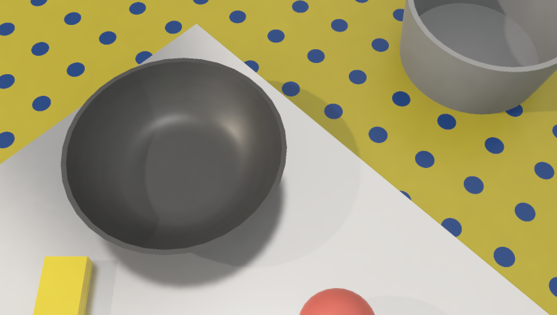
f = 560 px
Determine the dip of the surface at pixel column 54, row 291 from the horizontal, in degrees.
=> 0
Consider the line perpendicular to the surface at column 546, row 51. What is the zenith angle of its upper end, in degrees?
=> 83
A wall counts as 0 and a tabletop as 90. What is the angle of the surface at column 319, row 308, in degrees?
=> 54
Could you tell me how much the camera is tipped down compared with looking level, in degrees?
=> 62
